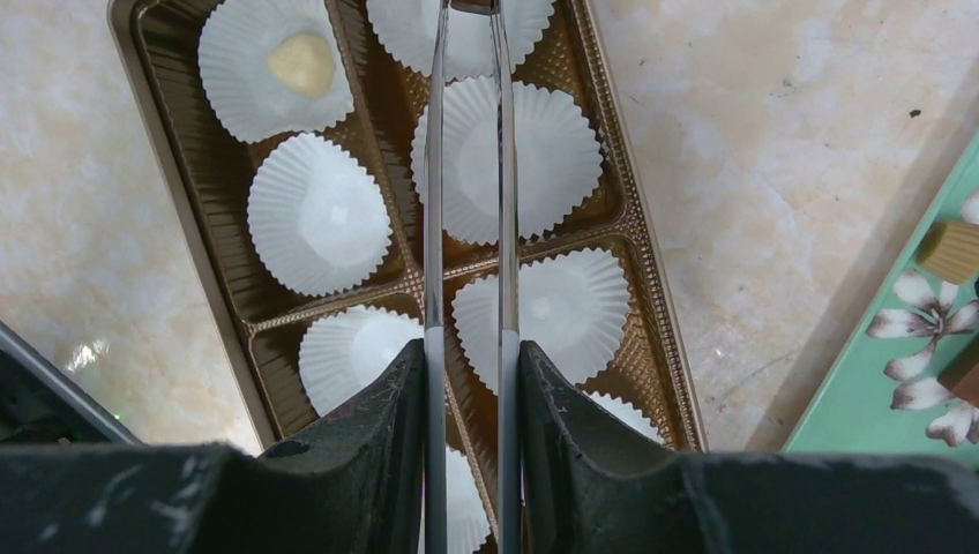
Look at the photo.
The approach-axis offset between the TCP and the green tray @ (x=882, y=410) is 2cm.
Relative to the jaws, the side-to-side position of the green tray is 19cm to the right.
